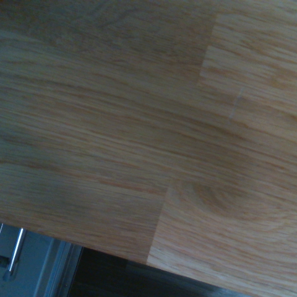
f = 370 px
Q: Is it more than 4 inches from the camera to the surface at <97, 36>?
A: Yes
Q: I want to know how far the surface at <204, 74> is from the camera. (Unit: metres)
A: Somewhere near 0.223 metres.
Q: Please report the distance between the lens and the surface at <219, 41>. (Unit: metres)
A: Roughly 0.223 metres.
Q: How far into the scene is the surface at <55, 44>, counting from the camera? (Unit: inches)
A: 8.8 inches from the camera.
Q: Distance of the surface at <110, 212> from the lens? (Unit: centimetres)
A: About 22.5 centimetres.
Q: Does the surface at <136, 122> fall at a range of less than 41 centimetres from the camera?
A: Yes
